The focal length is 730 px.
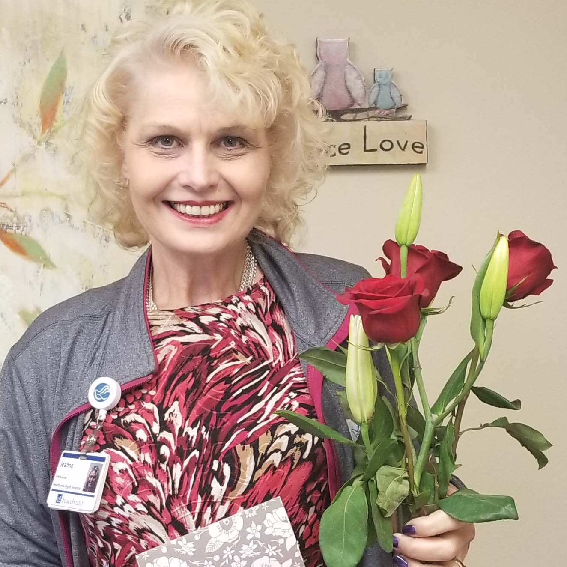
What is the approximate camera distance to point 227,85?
0.97 meters

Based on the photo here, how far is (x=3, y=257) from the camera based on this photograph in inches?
64.4

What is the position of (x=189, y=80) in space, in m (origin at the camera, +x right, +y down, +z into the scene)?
(-0.13, -0.27, 0.99)

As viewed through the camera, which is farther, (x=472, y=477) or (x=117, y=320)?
(x=472, y=477)

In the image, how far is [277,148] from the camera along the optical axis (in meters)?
1.13

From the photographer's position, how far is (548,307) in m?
1.72

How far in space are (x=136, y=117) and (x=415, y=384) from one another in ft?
1.74

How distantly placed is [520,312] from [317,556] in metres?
0.92

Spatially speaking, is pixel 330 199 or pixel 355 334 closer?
pixel 355 334

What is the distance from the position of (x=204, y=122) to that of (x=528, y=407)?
1.15 meters

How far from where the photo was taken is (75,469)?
985mm

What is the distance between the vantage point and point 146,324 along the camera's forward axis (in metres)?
1.07

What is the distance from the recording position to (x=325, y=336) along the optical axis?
41.9 inches

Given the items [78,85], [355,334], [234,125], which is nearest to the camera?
[355,334]

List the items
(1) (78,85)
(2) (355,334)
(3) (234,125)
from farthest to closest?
(1) (78,85) > (3) (234,125) > (2) (355,334)

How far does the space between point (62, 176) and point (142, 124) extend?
71cm

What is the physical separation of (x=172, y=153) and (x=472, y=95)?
0.95 metres

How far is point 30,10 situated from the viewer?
161 cm

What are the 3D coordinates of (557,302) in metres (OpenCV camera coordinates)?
(0.64, 0.04, 1.72)

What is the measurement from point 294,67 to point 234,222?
272mm

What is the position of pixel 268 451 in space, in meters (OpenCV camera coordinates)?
(-0.02, 0.23, 0.99)

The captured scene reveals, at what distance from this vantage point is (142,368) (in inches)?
40.2
